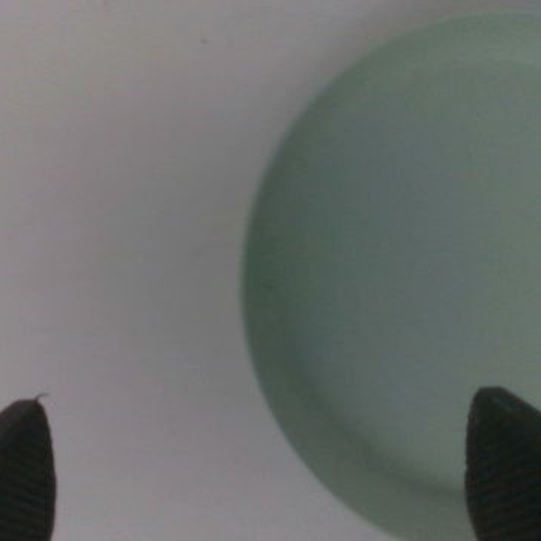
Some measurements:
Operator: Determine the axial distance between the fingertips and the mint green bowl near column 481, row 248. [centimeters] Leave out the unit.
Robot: 12.9
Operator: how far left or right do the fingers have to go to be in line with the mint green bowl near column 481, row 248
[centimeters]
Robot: right by 8.3
